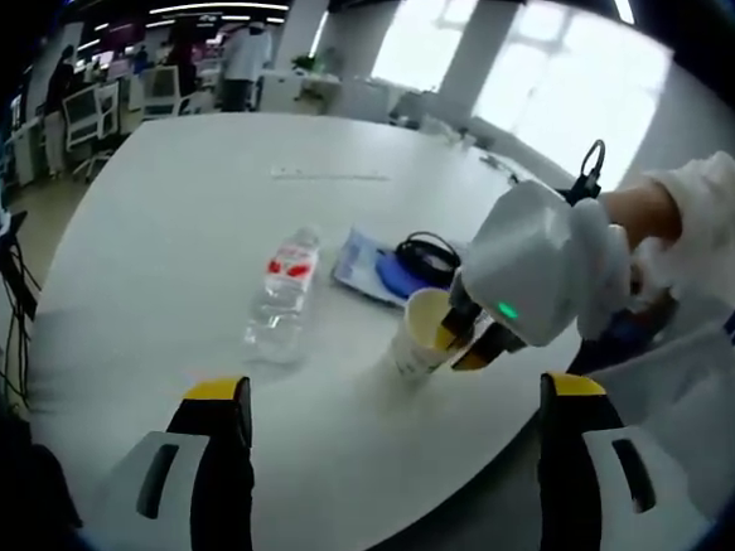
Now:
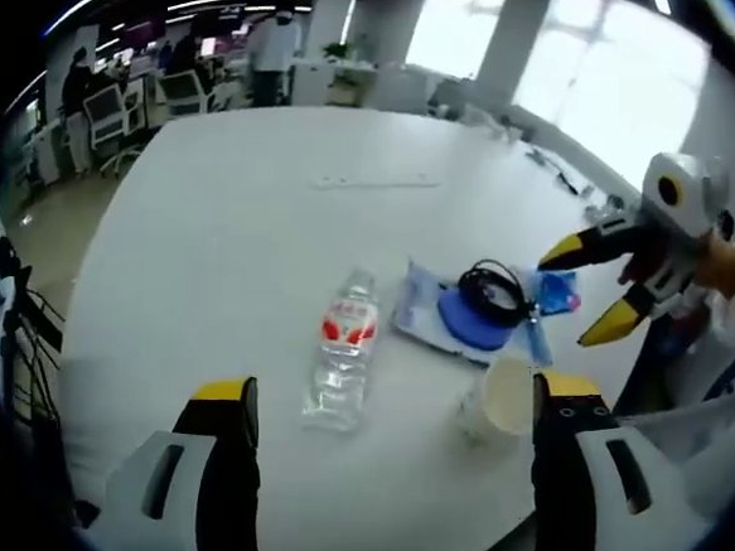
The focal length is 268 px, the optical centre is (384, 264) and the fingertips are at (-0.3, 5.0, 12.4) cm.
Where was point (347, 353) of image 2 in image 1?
[288, 293]
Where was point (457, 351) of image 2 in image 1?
[390, 300]
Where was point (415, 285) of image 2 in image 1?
[356, 248]
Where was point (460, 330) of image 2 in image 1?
[396, 286]
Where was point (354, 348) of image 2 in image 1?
[295, 284]
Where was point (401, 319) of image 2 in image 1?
[341, 272]
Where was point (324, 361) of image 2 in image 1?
[267, 302]
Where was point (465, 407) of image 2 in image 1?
[396, 343]
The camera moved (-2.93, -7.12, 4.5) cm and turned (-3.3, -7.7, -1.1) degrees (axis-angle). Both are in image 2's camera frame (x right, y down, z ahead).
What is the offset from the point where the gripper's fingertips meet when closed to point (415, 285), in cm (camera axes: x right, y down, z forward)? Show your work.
Match in image 1: (356, 248)
Lens distortion: small
Corrected for the turn = (356, 248) rotated by (3.3, 7.7, 1.1) degrees = (393, 232)
Parallax in y = 232 - 285 = -53 px
Pixels from centre = 232 - 264 = -32 px
Depth = (focal length × move down - pixels from centre × move ahead) / parallax = (268 × (-7.12) - (-32) × 4.5) / (-53) = (-1908.16 - (-144)) / (-53) = -1764.16 / (-53) = 33.3 cm
Right of the camera = (x - centre x) × depth / focal length = (415 - 384) × 33.3 / 268 = 3.9 cm
Down from the camera = (y - centre y) × depth / focal length = (285 - 264) × 33.3 / 268 = 2.6 cm
Offset = (right, down, depth) - fingertips = (3.9, 2.6, 33.3) - (-0.3, 5.0, 12.4) = (4.2, -2.4, 20.9) cm
Between the fingers? no
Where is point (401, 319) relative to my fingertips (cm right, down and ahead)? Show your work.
Match in image 1: (341, 272)
Lens distortion: small
Corrected for the turn = (341, 272) rotated by (3.3, 7.7, 1.1) degrees = (377, 256)
Parallax in y = 256 - 319 = -63 px
Pixels from centre = 256 - 264 = -8 px
Depth = (focal length × move down - pixels from centre × move ahead) / parallax = (268 × (-7.12) - (-8) × 4.5) / (-63) = (-1908.16 - (-36)) / (-63) = -1872.16 / (-63) = 29.7 cm
Right of the camera = (x - centre x) × depth / focal length = (401 - 384) × 29.7 / 268 = 1.9 cm
Down from the camera = (y - centre y) × depth / focal length = (319 - 264) × 29.7 / 268 = 6.1 cm
Offset = (right, down, depth) - fingertips = (1.9, 6.1, 29.7) - (-0.3, 5.0, 12.4) = (2.2, 1.1, 17.3) cm
Between the fingers? no
